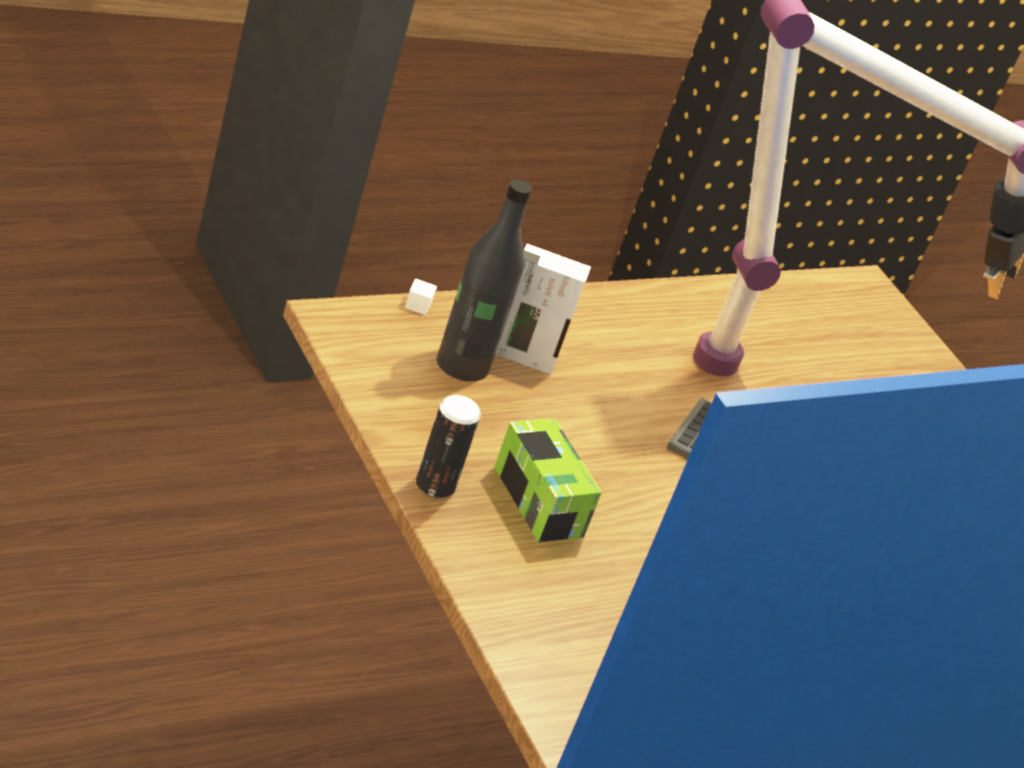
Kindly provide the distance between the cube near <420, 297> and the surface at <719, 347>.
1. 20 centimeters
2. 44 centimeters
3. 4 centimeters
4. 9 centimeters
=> 2
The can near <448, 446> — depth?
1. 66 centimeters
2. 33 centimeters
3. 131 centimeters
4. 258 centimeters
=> 4
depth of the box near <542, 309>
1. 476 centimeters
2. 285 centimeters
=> 2
